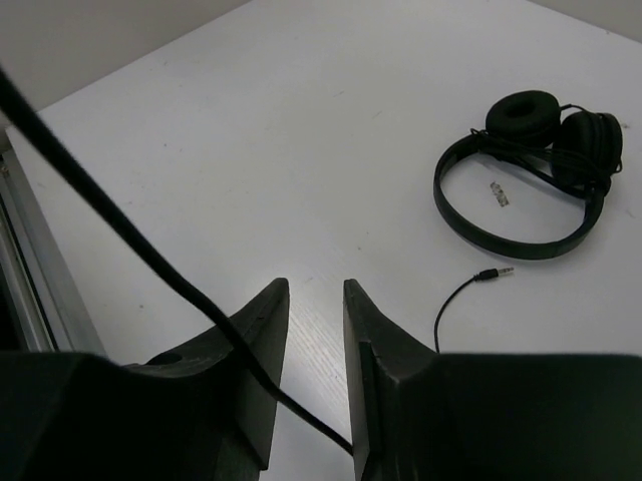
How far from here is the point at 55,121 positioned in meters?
0.546

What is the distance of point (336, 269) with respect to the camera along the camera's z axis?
367mm

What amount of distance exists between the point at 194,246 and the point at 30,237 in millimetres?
218

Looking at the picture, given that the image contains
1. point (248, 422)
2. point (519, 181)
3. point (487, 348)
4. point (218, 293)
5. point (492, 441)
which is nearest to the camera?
point (492, 441)

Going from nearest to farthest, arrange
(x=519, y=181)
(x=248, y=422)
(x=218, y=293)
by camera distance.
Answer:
1. (x=248, y=422)
2. (x=218, y=293)
3. (x=519, y=181)

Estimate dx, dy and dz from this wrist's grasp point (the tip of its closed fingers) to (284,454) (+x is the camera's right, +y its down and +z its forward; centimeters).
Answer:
(-2.8, 14.2, 14.0)

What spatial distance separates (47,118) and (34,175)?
112mm

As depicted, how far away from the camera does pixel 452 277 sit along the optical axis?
13.70 inches

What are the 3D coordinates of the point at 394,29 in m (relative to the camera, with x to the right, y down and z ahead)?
(0.094, -0.300, 0.563)

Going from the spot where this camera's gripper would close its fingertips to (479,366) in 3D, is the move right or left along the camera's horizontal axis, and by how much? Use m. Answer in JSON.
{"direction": "right", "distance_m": 0.019}

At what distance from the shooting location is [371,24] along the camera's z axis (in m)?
0.577

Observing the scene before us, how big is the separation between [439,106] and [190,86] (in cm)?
34.2

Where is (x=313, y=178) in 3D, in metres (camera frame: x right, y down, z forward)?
(-0.018, -0.064, 0.430)

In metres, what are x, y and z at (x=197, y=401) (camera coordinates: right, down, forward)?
(-0.017, 0.021, 0.051)

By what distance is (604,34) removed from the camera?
49.9cm

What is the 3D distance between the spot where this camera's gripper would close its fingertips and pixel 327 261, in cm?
22.4

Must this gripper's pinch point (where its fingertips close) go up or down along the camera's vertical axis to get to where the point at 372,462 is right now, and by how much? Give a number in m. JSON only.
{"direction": "down", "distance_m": 0.021}

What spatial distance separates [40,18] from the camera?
1.637ft

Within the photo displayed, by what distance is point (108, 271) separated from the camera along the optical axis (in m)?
0.399

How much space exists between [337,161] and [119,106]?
0.336m

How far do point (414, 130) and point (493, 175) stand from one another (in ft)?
0.338

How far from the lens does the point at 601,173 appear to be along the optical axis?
1.102ft

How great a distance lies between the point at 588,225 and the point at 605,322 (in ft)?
0.259

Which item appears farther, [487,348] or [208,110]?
[208,110]

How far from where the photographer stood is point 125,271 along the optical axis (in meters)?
0.396

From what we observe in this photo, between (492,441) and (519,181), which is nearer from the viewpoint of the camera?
(492,441)

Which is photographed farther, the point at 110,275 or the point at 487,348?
the point at 110,275
